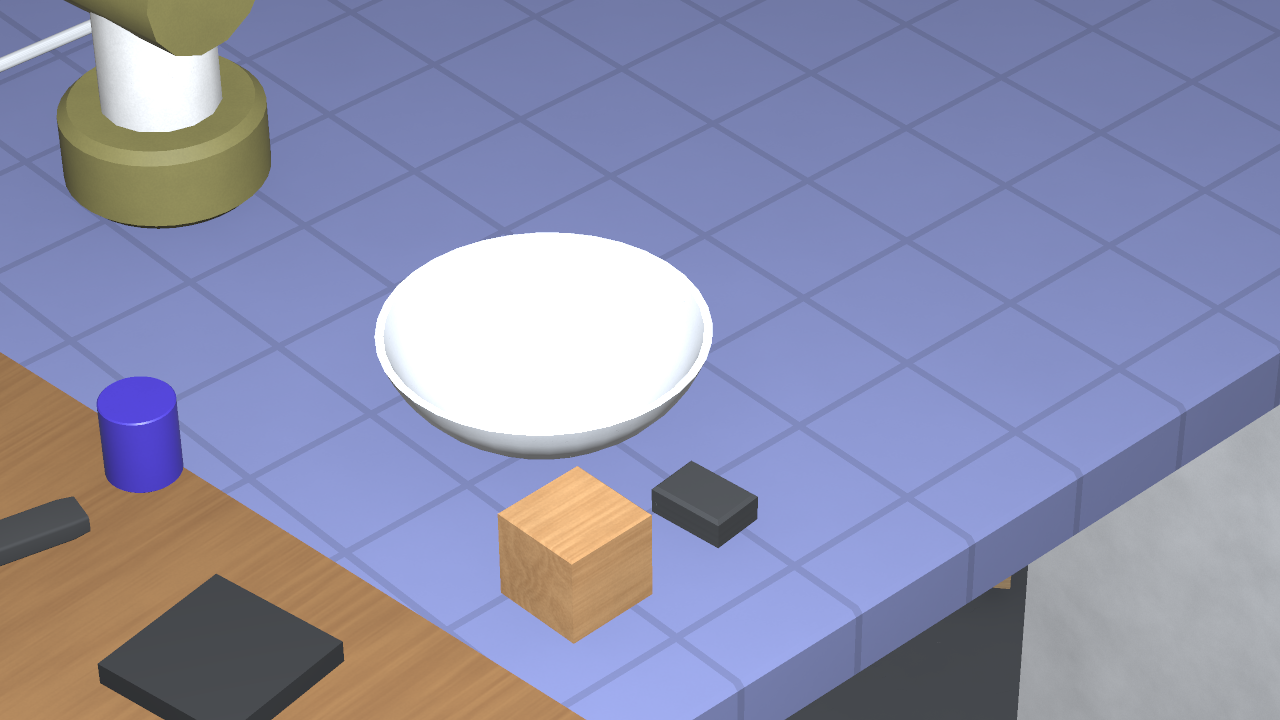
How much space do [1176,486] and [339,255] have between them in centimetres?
92.3

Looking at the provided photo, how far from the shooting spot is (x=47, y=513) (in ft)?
4.116

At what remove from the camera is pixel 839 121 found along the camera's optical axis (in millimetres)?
1453

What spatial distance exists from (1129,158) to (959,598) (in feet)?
0.802

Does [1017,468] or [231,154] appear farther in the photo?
[231,154]

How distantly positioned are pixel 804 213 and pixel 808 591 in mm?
217

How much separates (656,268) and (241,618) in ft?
0.694

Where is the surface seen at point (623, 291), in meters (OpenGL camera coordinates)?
(-0.006, 0.024, -1.332)

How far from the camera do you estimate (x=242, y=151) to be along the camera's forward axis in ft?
4.573

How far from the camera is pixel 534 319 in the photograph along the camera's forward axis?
133.7cm

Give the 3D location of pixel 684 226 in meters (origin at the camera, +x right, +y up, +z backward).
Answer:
(0.017, 0.050, -1.398)

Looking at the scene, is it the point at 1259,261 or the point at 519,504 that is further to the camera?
the point at 1259,261

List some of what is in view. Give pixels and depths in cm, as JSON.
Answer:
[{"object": "tile", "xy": [221, 658], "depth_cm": 119.5}, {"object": "bowl", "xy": [544, 343], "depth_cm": 133.4}]

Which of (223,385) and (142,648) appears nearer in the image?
(142,648)

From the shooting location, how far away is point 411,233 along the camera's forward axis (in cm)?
139.6

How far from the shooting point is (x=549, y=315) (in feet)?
4.389

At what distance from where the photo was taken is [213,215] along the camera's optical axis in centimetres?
139.8

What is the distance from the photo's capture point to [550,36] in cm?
150.4
